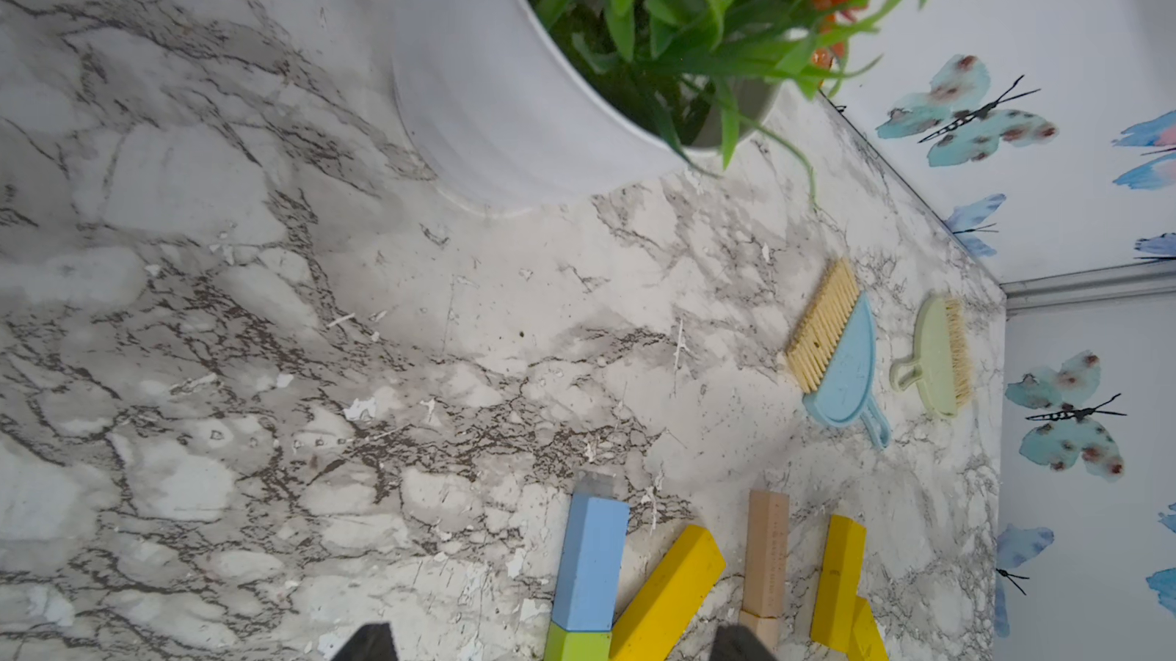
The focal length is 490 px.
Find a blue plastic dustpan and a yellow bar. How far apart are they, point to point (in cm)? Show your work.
Blue plastic dustpan: pixel (838, 403), depth ≈ 40.3 cm
Yellow bar: pixel (652, 623), depth ≈ 26.7 cm
Offset in the image plane ≈ 20.7 cm
Depth offset = 40.3 - 26.7 = 13.6 cm
Distance = √(offset in the image plane² + depth offset²) = √(20.7² + 13.6²) = 24.8 cm
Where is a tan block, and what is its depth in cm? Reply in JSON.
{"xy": [765, 565], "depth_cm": 32.7}
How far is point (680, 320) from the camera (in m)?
0.31
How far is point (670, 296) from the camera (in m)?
0.31
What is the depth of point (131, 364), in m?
0.16
